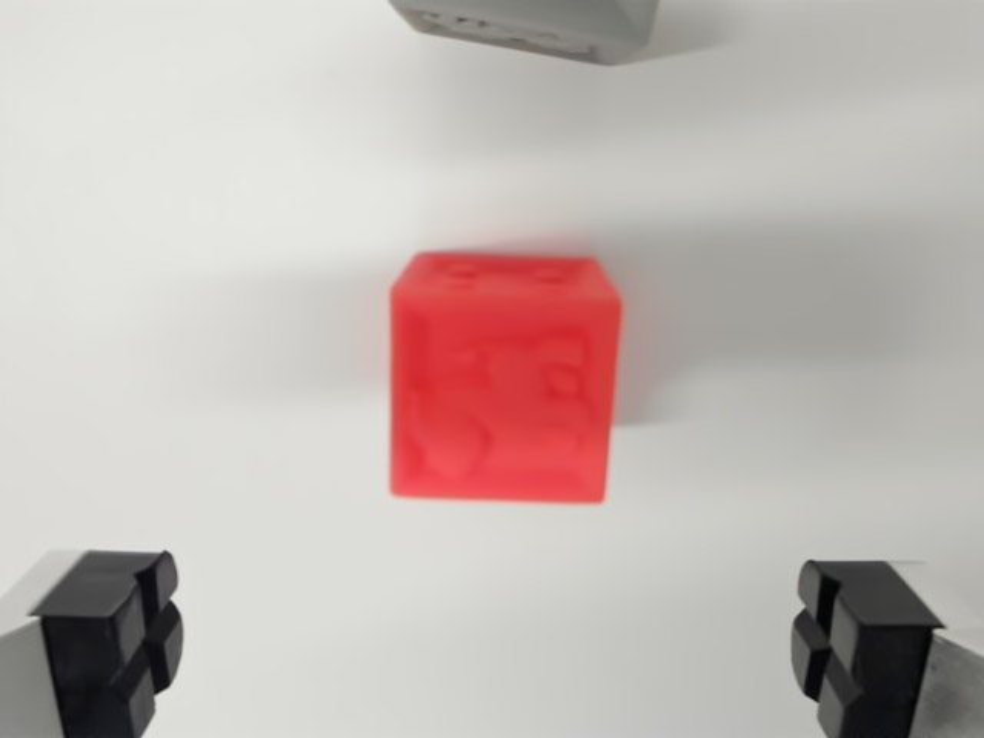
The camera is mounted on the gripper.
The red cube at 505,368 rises 0.056 metres from the tabletop.
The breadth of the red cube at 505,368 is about 0.053 metres.
